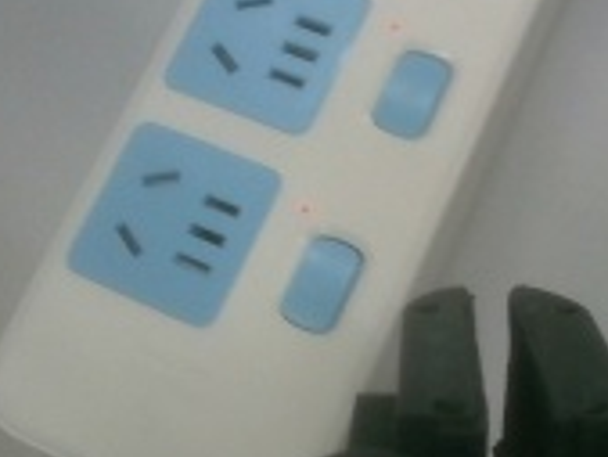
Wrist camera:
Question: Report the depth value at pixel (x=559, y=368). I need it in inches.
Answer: 3.1 in

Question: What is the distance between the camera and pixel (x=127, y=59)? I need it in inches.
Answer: 8.2 in

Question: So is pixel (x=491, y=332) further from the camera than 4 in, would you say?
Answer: yes

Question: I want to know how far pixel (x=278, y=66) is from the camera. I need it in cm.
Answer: 16.4 cm

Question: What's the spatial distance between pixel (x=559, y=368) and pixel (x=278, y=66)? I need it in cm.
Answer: 10.3 cm

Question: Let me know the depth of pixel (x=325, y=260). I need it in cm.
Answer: 14.8 cm

